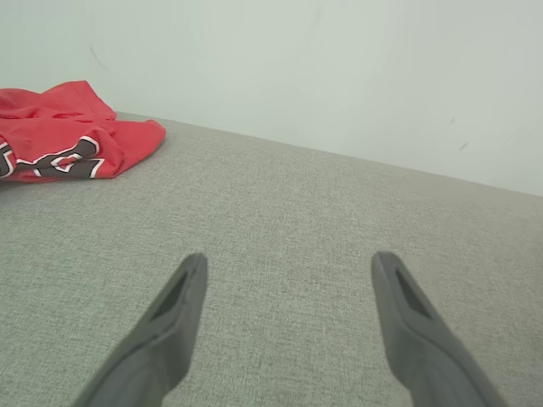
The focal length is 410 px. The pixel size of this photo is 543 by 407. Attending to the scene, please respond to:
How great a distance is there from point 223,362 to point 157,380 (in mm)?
134

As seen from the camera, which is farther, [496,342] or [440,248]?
[440,248]

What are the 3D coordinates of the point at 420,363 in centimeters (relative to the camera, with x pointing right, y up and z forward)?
(2.9, -3.1, 7.3)

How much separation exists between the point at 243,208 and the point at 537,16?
0.525 metres

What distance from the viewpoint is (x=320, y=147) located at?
0.675 meters

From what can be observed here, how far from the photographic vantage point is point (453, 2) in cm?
56.4

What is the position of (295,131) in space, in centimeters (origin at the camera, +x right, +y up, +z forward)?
(3.9, 11.7, 66.8)

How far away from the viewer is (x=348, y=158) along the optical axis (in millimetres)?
473

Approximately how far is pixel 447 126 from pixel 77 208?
1.816 feet

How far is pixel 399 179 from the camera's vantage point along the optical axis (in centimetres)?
43.5

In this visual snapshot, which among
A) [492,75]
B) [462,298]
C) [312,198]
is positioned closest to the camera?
[462,298]

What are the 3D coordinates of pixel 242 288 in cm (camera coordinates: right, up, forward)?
(-1.8, -5.3, 24.4)

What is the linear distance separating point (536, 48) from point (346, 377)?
0.593m

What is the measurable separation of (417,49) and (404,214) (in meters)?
0.348

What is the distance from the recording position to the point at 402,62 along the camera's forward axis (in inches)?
23.81

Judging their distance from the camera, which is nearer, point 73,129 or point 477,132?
point 73,129

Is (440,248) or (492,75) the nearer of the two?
(440,248)

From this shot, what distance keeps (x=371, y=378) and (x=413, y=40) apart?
52.9 centimetres

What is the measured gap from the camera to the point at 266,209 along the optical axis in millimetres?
325

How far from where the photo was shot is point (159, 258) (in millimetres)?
259

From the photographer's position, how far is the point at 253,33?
614 mm

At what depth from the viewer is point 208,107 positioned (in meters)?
0.669

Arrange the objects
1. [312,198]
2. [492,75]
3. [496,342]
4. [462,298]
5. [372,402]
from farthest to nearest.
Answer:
[492,75]
[312,198]
[462,298]
[496,342]
[372,402]
